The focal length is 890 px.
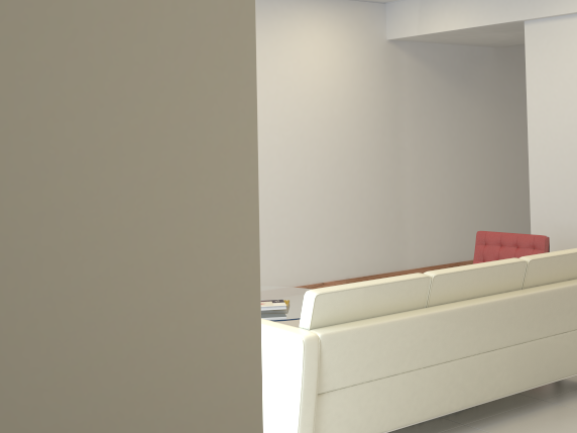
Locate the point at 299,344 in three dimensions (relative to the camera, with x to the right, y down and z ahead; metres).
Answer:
(0.05, 0.58, 4.21)

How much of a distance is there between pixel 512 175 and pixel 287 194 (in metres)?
3.62

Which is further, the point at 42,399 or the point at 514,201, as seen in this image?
the point at 514,201

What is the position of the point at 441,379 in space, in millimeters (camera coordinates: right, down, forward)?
(810, 850, 4837)

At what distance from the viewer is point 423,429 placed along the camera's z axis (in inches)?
204

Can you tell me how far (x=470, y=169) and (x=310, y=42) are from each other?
2874mm

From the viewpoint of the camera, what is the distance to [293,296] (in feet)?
23.6

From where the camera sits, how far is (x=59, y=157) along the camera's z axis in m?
1.85

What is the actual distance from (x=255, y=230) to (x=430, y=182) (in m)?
8.69

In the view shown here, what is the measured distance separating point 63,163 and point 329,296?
2.61 meters

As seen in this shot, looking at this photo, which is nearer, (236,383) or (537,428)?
(236,383)

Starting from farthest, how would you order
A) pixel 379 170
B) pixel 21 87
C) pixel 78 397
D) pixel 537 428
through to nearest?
1. pixel 379 170
2. pixel 537 428
3. pixel 78 397
4. pixel 21 87

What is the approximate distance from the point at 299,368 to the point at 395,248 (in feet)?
20.5

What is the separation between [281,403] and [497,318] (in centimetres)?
139

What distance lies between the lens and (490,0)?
8824mm

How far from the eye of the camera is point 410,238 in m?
10.5

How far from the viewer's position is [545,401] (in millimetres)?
5619

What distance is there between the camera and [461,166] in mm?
10949

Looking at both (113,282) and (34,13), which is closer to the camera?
(34,13)

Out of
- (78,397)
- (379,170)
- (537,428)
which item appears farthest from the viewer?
(379,170)

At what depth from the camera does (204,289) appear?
207 centimetres

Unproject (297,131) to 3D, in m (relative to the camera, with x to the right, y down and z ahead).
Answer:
(0.09, -0.89, 9.43)

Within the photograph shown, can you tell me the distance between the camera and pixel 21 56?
1786 millimetres
